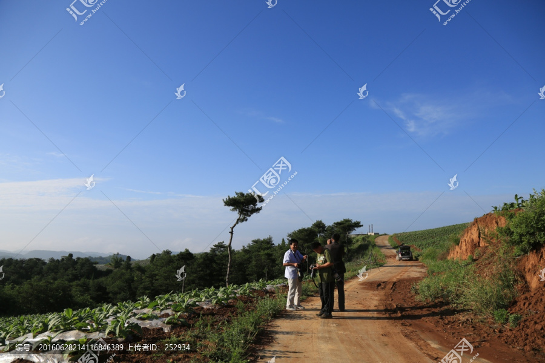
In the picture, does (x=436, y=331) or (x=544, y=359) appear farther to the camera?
(x=436, y=331)

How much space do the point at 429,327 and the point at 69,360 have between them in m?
7.11

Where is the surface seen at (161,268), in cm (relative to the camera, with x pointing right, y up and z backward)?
(-2200, -1732, -5825)

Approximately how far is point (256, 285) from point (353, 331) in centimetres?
565

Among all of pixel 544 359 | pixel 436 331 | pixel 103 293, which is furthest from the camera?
pixel 103 293

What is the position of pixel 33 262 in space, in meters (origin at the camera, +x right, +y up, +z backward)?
(-61.35, -20.92, -75.56)

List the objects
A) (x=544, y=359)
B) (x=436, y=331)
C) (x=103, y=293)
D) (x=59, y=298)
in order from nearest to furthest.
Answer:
(x=544, y=359) → (x=436, y=331) → (x=59, y=298) → (x=103, y=293)

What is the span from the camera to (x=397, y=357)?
16.0ft

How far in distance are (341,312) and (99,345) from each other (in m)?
5.76

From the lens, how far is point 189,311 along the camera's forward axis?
6949 millimetres

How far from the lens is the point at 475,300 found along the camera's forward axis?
23.3 ft

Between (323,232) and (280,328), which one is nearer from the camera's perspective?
(280,328)

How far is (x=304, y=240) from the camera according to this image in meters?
56.6

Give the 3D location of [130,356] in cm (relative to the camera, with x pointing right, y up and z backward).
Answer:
(-227, -280, -471)

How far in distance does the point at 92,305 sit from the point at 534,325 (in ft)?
205

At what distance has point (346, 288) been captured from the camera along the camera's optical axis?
12.6 meters

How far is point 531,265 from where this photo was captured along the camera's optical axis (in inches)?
277

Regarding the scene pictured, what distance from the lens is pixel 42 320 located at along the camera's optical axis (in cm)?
745

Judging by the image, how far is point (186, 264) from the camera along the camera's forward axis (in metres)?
55.1

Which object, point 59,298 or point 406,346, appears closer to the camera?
point 406,346

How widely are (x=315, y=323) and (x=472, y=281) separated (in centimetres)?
456

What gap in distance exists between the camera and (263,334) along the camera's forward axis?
19.4 ft

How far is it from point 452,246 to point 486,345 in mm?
17893
